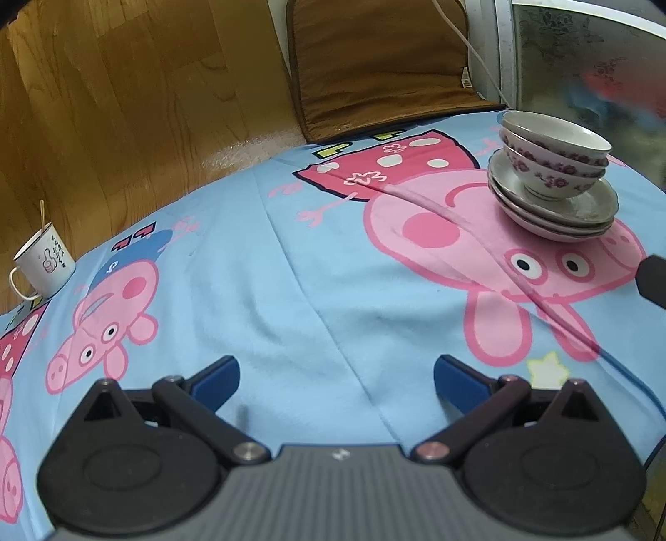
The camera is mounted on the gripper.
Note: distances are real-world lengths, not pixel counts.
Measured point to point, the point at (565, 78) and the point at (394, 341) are 0.602 meters apart.
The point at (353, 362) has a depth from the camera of 0.162 meters.
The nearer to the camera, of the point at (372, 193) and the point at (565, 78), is the point at (372, 193).
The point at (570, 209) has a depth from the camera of 0.183 meters.
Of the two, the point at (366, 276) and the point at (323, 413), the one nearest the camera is the point at (323, 413).
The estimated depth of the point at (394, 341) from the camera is 0.165 meters.
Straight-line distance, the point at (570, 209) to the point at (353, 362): 0.194 meters.
